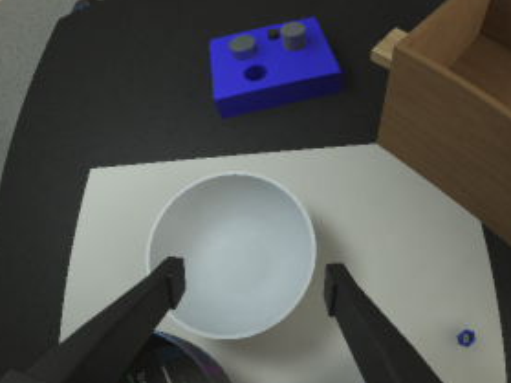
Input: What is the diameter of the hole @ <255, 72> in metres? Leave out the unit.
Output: 0.025
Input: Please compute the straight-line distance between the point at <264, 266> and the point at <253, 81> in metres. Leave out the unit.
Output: 0.184
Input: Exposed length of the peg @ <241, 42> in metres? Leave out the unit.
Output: 0.013
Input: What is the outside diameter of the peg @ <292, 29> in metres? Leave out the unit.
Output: 0.027
